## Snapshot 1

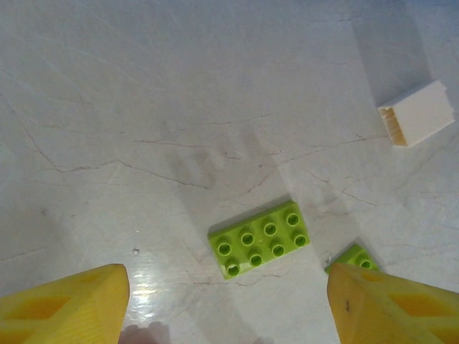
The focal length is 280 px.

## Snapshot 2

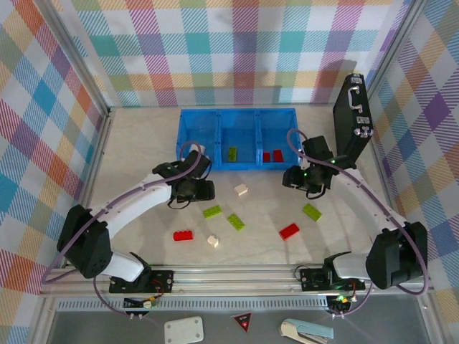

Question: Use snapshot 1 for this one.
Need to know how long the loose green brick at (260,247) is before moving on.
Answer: 6.4 cm

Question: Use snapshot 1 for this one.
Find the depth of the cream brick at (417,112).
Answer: 18.4 cm

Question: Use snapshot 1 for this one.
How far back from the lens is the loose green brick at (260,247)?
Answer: 18.7 cm

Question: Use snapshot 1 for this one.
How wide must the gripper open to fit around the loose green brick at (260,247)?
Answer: 3.3 cm

